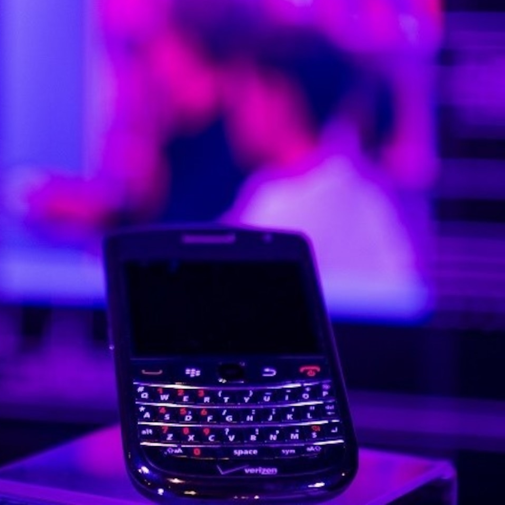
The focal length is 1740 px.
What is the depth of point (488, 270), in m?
0.636
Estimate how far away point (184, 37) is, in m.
0.654
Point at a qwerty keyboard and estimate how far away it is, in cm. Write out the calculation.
Pixel: (238, 420)
Edges: (139, 420), (340, 420)
Apparent span = 340 - 139 = 201 px
Physical span ≈ 5.4 cm
Distance from the camera = focal length × physical span / apparent span = 1740 × 5.4 / 201 = 46.7 cm
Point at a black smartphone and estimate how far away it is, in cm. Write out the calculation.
Pixel: (226, 366)
Edges: (165, 229), (284, 499)
Apparent span = √((284 - 165)² + (499 - 229)²) = 295 px
Physical span ≈ 8.2 cm
Distance from the camera = focal length × physical span / apparent span = 1740 × 8.2 / 295 = 48.4 cm
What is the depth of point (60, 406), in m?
0.676
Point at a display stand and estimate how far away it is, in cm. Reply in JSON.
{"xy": [112, 486], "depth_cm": 47.2}
